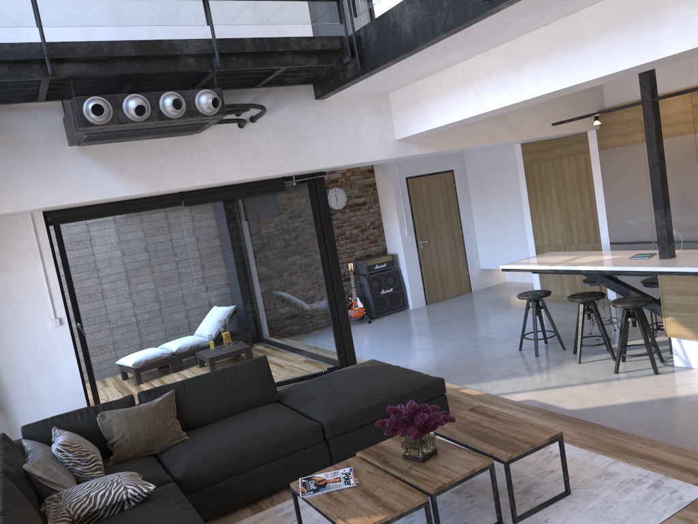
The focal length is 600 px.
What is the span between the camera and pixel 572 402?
4917mm

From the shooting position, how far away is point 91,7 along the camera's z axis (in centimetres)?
385

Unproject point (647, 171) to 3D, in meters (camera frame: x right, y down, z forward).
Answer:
(3.44, -1.15, 6.98)

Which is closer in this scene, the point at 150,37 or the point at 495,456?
the point at 495,456

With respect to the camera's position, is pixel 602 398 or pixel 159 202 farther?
pixel 159 202

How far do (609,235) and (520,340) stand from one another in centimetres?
212

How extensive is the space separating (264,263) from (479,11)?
3.29 meters

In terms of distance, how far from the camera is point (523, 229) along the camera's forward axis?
954 cm

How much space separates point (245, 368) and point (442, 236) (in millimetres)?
6308

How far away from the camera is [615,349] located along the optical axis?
6061mm

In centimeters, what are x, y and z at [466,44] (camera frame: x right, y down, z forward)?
(84, -162, 430)

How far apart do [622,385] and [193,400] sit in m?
3.51

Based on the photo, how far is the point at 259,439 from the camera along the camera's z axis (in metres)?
3.76

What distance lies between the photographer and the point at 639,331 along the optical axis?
21.5 ft

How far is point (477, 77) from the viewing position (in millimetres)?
4809

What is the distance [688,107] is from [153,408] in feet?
20.0

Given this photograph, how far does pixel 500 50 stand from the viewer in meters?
4.55

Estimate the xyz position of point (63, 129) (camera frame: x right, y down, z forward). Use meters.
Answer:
(-2.11, -1.04, 4.45)

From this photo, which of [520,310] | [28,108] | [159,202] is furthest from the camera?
[520,310]

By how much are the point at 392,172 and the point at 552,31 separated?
18.3ft

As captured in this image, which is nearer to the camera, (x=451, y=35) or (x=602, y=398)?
(x=451, y=35)

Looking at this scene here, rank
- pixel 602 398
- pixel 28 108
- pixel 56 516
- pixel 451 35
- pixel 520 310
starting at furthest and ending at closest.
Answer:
pixel 520 310
pixel 602 398
pixel 28 108
pixel 451 35
pixel 56 516

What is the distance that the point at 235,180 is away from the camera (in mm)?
5120
